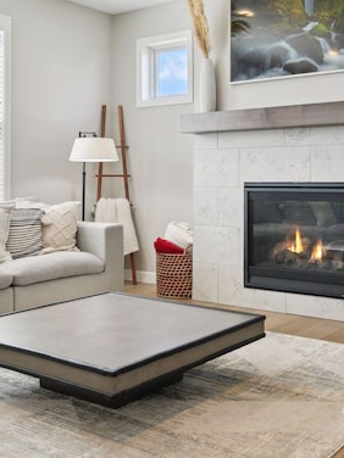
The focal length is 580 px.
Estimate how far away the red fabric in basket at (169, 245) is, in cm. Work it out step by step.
Edge pixels: (154, 247), (184, 248)
Physical size ≈ 27.3 cm
Size in the image = √((184 − 154)² + (248 − 247)²) = 30 px
Depth = focal length × physical size / size in the image = 580 × 27.3 / 30 = 527.8 cm
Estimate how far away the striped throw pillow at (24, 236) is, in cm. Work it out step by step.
Edge pixels: (24, 208), (24, 257)
Physical size ≈ 37.3 cm
Size in the image = 257 − 208 = 49 px
Depth = focal length × physical size / size in the image = 580 × 37.3 / 49 = 441.5 cm
